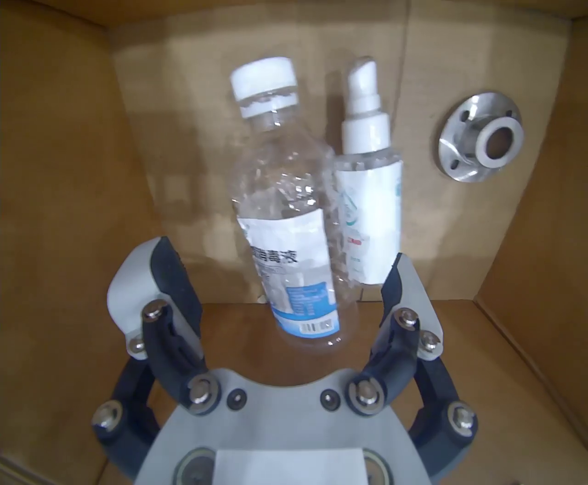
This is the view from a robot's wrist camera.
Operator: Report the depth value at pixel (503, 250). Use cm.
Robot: Its depth is about 18 centimeters.
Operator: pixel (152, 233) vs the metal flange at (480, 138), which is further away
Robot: Pixel (152, 233) is the more distant one.
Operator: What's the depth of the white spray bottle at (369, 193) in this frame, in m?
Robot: Estimated at 0.13 meters.
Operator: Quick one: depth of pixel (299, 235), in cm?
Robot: Pixel (299, 235) sits about 11 centimeters away.
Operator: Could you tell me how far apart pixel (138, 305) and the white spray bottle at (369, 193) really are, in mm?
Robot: Approximately 127 millimeters.
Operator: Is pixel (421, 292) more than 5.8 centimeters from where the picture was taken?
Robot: Yes
